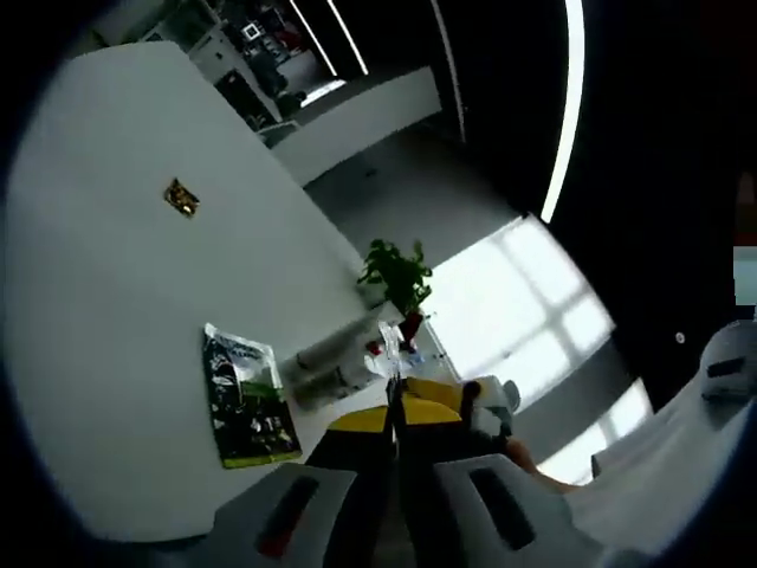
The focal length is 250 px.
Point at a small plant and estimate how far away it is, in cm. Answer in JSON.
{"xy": [387, 269], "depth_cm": 110.3}
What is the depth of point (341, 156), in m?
2.861
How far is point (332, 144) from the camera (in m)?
2.664
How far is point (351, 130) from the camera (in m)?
2.599
